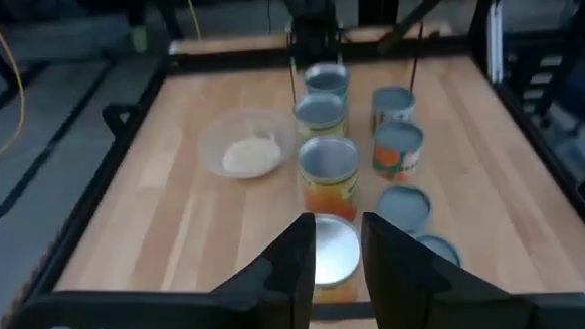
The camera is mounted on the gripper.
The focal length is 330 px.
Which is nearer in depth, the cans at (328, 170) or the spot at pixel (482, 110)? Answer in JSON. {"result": "cans at (328, 170)"}
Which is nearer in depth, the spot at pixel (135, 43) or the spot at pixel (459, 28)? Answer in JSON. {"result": "spot at pixel (459, 28)"}
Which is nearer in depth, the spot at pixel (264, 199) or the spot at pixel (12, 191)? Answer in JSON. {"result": "spot at pixel (264, 199)"}
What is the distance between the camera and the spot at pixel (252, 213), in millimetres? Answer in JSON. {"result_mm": 489}
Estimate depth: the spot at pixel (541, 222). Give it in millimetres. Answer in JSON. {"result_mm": 425}
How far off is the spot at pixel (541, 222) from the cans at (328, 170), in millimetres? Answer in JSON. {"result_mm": 321}
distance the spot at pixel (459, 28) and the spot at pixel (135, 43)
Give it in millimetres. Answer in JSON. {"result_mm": 2670}
